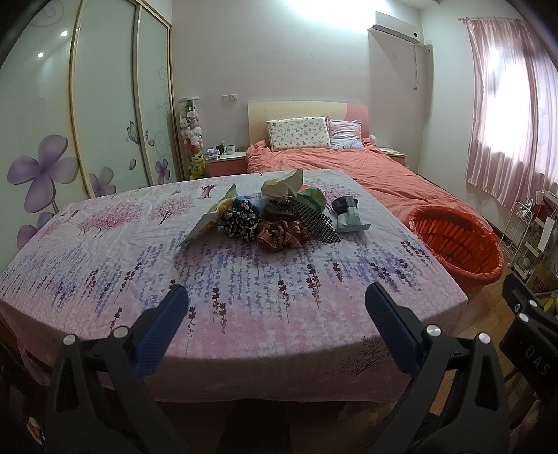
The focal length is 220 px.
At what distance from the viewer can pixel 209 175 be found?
2.316 meters

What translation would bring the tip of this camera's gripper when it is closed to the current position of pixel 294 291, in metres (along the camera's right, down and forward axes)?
(0.021, 0.046, 0.136)

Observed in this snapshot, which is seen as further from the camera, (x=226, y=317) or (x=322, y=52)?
(x=322, y=52)

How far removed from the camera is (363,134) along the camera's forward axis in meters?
2.370

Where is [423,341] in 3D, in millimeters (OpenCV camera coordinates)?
(57, 44, 61)

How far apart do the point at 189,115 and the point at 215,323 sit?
7.755 ft

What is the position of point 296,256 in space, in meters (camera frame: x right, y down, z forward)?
(0.029, 0.043, 0.325)

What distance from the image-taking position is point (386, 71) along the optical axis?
2032 mm

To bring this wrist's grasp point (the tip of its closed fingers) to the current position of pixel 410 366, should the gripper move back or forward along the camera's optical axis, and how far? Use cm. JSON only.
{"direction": "back", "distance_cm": 7.2}

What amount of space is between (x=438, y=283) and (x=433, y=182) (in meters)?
3.209

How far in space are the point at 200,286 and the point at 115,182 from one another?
1.375m

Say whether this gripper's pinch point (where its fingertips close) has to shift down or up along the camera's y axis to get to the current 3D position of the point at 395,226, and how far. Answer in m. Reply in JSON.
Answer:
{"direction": "up", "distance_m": 0.039}

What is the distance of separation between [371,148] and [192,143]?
2.035 meters

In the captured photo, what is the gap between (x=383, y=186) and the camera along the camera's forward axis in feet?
4.272

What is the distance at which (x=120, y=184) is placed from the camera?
1188 mm

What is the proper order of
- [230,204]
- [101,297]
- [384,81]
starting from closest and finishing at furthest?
[101,297] → [230,204] → [384,81]

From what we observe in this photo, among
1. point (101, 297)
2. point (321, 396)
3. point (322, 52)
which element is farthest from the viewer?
point (322, 52)

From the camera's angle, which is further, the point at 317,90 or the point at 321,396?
the point at 317,90

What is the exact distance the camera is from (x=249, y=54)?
1850 mm

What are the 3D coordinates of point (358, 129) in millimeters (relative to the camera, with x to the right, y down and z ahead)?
(980, -1206, 2289)

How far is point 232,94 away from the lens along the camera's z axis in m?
2.078

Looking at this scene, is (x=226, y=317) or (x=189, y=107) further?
(x=189, y=107)

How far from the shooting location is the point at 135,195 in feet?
1.963

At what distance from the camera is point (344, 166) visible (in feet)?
5.503

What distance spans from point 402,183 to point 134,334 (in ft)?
5.382

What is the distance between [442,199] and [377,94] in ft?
6.372

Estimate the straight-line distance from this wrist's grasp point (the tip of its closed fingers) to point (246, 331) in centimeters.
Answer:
12.0
